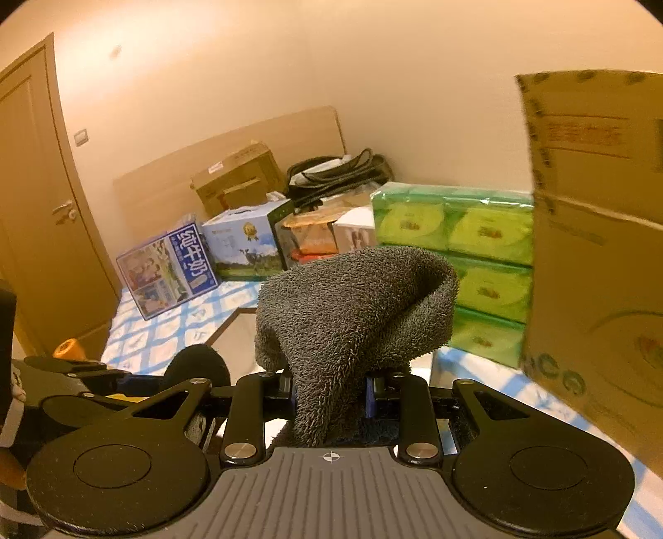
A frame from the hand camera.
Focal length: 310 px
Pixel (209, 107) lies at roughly 1.41 m from the camera.
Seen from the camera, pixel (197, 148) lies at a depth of 1.44 m.
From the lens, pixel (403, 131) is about 1.22 m away.
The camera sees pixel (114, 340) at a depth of 0.80 m.
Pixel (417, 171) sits 1.26 m from the camera.
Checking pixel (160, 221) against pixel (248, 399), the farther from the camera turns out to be pixel (160, 221).
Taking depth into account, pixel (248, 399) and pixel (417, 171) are 1.36 m apart.
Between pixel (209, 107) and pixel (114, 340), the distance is 1.31 m.
